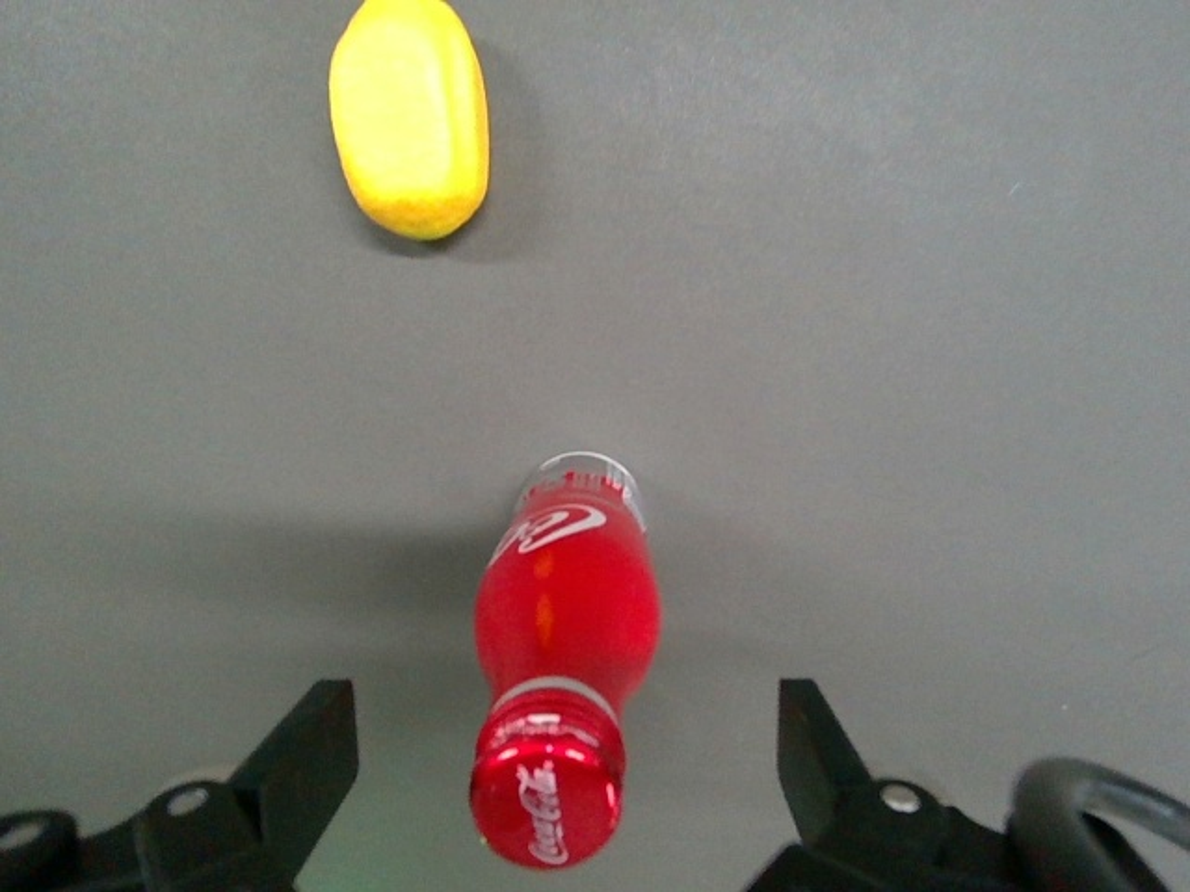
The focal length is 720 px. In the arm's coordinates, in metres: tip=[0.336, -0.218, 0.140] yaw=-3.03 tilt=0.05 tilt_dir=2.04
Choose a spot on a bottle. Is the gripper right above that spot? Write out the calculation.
Bottle: pixel (562, 642)
Going straight down, the gripper lands at: (558, 692)
Error right in the picture ≈ 0.000 m
Error up in the picture ≈ 0.013 m
Picture right, in the arm's axes = (cos(yaw), sin(yaw)) = (cos(-3.03), sin(-3.03)) = (-0.994, -0.111)
Picture up, in the arm's axes = (-sin(yaw), cos(yaw)) = (0.111, -0.994)
Move = error right × picture right + error up × picture up = 0.000 × (-0.994, -0.111) + 0.013 × (0.111, -0.994) = (0.001, -0.013) m
New position = tip + move = (0.336, -0.218) + (0.001, -0.013) = (0.337, -0.231) m
Distance to move = √(0.001² + (-0.013)²) = 0.013 m
Lined up (within 0.02 m)? 0.013 < 0.02, so yes
